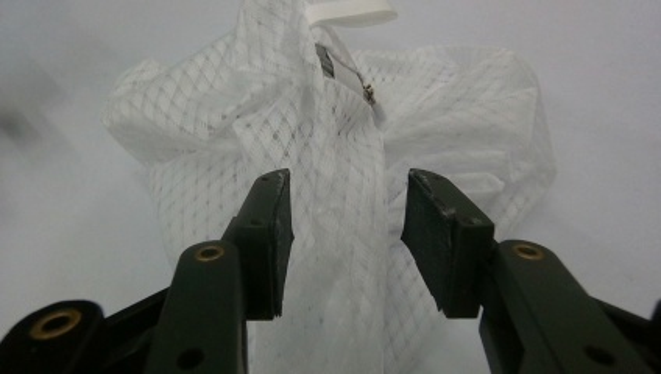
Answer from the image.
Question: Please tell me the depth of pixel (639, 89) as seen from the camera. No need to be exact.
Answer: 7 inches

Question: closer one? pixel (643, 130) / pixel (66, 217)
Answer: pixel (643, 130)

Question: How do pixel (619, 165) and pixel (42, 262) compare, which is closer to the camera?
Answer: pixel (619, 165)

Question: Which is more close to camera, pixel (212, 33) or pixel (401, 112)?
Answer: pixel (401, 112)

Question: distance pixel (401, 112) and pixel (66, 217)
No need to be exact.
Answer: 8 inches

